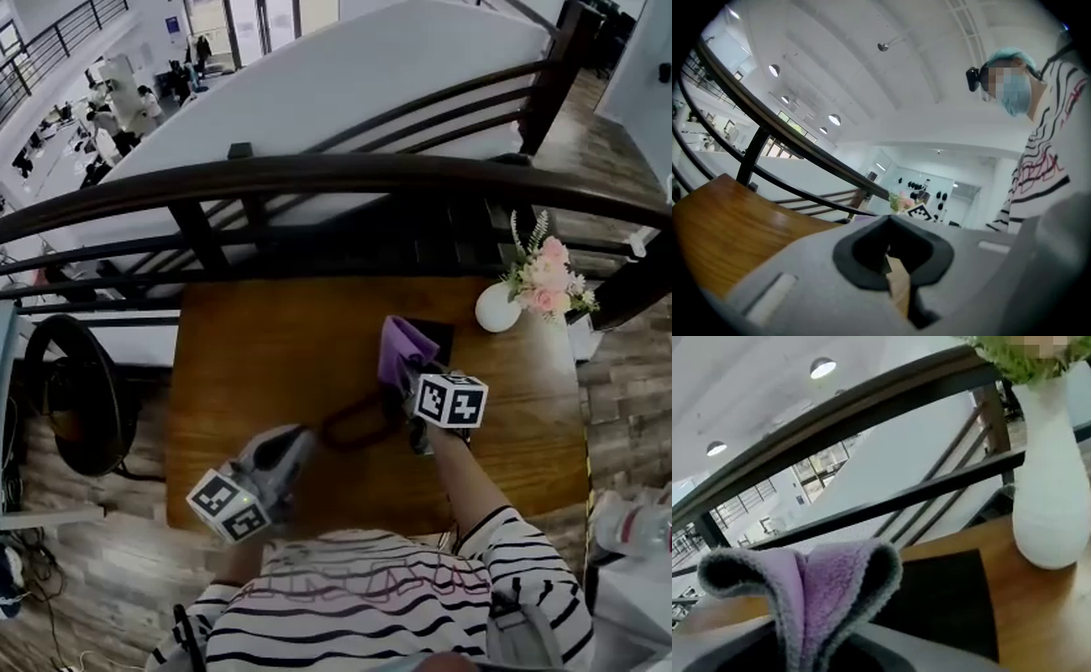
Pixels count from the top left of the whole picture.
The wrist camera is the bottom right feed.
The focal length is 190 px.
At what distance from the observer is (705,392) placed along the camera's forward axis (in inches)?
129.19

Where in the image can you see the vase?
(1050, 501)

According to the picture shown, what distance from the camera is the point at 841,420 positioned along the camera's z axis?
386 mm

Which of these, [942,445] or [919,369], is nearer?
[919,369]

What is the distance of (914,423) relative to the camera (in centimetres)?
216.7

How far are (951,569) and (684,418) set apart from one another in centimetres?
688.1

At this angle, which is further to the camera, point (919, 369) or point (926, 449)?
point (926, 449)

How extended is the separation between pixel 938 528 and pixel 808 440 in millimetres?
1994

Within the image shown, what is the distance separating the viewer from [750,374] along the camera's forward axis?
152.02 inches

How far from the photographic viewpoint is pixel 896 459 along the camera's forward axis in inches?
86.55

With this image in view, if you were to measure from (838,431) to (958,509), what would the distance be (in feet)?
6.716

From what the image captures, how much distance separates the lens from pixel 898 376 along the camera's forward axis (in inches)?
14.56

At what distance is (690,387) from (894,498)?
18.817 feet

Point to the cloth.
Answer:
(806, 590)

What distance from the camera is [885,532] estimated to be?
221.6 cm

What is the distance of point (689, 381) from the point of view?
2611 mm

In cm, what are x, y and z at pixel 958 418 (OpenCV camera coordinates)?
(87.0, -91.4, 212.9)

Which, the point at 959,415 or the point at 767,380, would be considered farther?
the point at 767,380

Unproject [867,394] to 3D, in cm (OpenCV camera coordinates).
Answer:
(-1.6, -22.1, 37.5)
